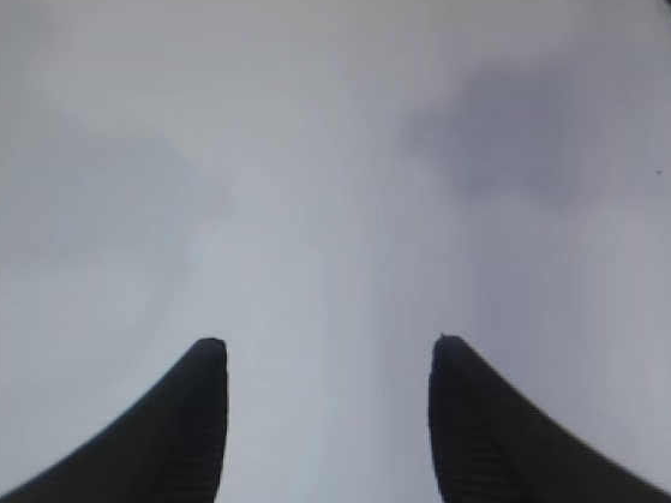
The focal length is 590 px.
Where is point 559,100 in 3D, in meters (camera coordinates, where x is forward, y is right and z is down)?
(0.301, 0.114, -0.077)

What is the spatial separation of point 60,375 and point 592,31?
1.070 feet

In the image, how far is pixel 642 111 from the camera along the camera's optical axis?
300 mm

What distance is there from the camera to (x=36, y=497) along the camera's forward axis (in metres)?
0.07

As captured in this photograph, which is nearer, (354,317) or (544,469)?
(544,469)

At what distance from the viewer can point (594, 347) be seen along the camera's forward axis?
0.30 meters

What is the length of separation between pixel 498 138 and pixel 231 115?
0.14 m

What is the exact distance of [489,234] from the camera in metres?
0.30

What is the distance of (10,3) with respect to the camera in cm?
30.9

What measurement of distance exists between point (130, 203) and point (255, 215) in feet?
0.22

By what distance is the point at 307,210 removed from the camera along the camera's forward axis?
1.004 ft

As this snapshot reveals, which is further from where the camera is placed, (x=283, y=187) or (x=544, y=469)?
(x=283, y=187)

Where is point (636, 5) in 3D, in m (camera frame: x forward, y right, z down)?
(0.299, 0.152, -0.124)

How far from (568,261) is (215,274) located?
0.18 m

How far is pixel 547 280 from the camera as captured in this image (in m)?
0.30

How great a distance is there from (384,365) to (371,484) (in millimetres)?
60

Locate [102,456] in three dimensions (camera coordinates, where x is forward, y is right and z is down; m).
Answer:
(0.077, -0.030, 0.026)

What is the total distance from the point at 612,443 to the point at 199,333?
21.3 cm

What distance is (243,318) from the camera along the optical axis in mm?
308

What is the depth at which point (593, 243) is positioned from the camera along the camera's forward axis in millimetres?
301
